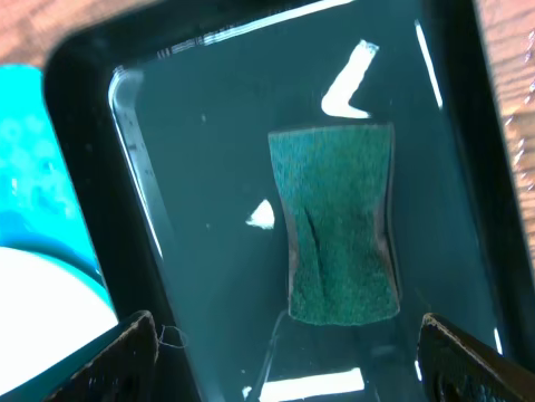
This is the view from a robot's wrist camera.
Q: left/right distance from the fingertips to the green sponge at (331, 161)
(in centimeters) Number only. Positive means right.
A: 2.0
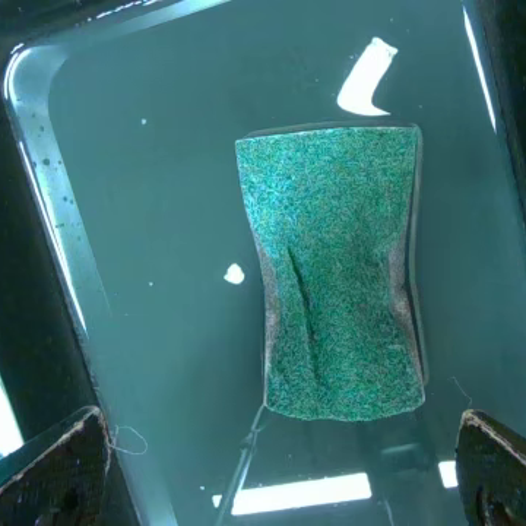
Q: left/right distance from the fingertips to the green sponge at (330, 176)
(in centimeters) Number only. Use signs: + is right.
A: 1.5
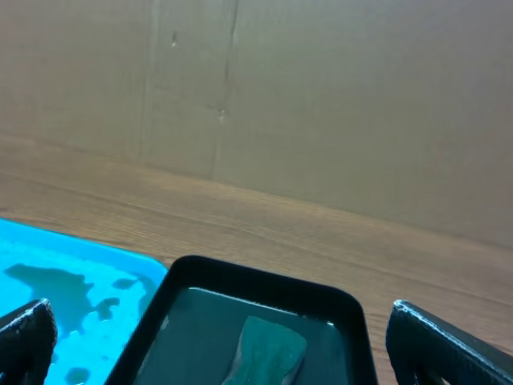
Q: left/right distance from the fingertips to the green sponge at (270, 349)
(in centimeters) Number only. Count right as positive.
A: 4.1
